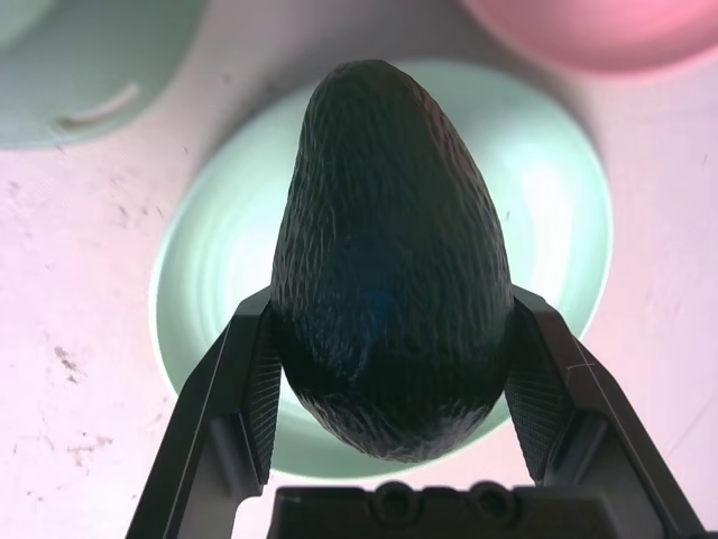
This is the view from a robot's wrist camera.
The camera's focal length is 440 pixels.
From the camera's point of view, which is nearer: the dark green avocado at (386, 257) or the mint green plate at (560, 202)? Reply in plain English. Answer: Of the two, the dark green avocado at (386, 257) and the mint green plate at (560, 202), the one nearest the camera is the dark green avocado.
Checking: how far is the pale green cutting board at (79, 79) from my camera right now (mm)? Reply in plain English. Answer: Relative to the camera, the pale green cutting board at (79, 79) sits at a depth of 132 millimeters.
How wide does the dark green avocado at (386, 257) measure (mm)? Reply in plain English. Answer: To grasp the dark green avocado at (386, 257), the gripper must open about 51 millimeters.
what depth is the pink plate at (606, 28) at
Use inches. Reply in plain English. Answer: Measured from the camera, the pink plate at (606, 28) is 6.0 inches away.
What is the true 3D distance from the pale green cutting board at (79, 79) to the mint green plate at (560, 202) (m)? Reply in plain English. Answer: In the real scene, the pale green cutting board at (79, 79) and the mint green plate at (560, 202) are separated by 0.176 meters, point to point.
